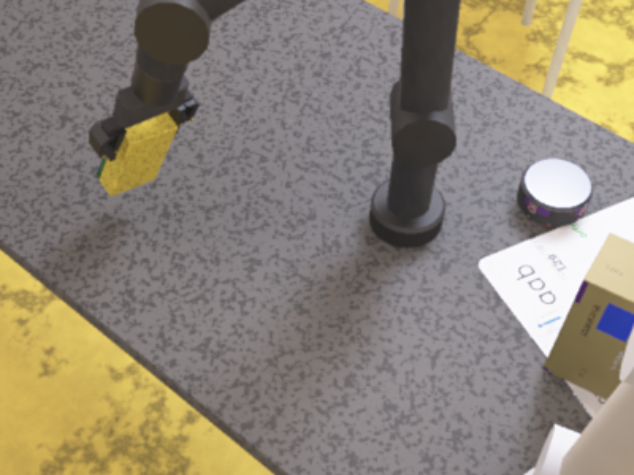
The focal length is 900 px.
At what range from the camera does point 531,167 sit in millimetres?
1108

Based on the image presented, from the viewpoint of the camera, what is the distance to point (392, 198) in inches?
41.17

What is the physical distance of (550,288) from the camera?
40.76 inches

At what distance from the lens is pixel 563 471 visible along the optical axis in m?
0.737

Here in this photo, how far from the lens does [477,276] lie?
41.25 inches

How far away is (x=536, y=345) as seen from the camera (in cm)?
98.9

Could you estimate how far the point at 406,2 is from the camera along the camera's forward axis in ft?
2.784
